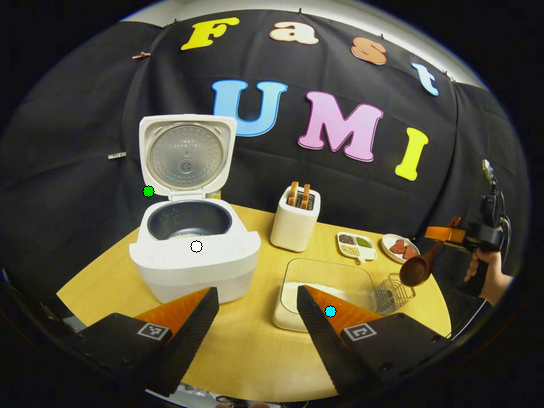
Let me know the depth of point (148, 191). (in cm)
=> 80.9
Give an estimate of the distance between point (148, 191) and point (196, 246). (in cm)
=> 79.2
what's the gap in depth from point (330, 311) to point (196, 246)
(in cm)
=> 15.5
